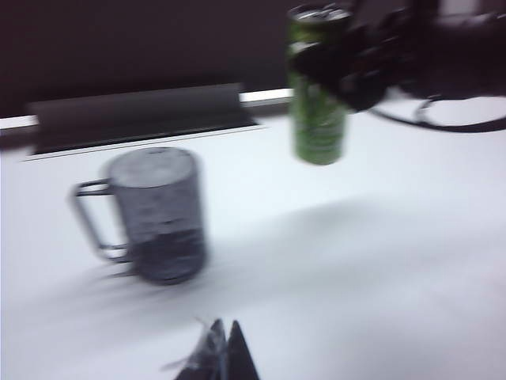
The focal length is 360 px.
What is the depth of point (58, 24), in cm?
55.8
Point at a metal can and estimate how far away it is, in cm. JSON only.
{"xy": [319, 115], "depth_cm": 32.8}
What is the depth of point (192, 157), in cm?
31.5
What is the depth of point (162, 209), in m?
0.28
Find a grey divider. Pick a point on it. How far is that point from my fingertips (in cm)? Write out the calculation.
Where the fingertips would meet: at (224, 334), depth ≈ 9.5 cm
Grey divider: at (74, 123), depth ≈ 60.2 cm
Forward = object depth - fingertip depth = 60.2 - 9.5 = 50.7 cm
Right of the fingertips ≈ -29.9 cm
Down from the fingertips ≈ -15.1 cm
Total distance = √(forward² + right² + down²) = √(50.7² + (-29.9)² + (-15.1)²) = 60.8 cm
